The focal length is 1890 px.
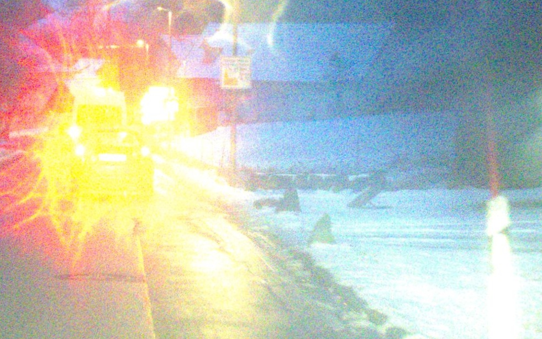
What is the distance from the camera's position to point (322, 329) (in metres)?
14.6

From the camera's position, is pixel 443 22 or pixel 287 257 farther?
pixel 287 257

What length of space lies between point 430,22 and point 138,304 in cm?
535

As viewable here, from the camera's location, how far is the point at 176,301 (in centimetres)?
1705

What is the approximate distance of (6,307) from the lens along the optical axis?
1642 cm

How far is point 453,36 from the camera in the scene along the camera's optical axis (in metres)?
11.4

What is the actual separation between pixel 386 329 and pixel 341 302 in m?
2.01

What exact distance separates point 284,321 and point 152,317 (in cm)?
113

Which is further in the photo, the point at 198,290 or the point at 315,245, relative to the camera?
the point at 315,245

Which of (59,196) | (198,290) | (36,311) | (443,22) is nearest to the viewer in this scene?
(443,22)

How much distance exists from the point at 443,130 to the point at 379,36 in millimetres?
745

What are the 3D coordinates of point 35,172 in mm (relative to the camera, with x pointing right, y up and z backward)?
(-4583, -52, -36753)

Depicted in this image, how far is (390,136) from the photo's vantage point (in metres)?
11.4

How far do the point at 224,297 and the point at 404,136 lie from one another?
245 inches

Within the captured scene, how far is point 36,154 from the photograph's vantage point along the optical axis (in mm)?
36715

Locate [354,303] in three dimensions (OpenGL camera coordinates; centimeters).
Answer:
(73, -116, -1660)

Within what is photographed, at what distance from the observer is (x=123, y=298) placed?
16.9 m

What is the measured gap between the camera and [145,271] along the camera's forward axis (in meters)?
19.8

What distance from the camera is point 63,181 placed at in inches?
1443

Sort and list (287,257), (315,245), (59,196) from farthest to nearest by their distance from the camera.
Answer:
(59,196), (315,245), (287,257)

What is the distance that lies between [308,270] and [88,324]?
5.58m

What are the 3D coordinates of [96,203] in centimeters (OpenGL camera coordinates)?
(-339, -65, -3687)

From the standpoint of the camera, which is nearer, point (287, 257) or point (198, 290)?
point (198, 290)
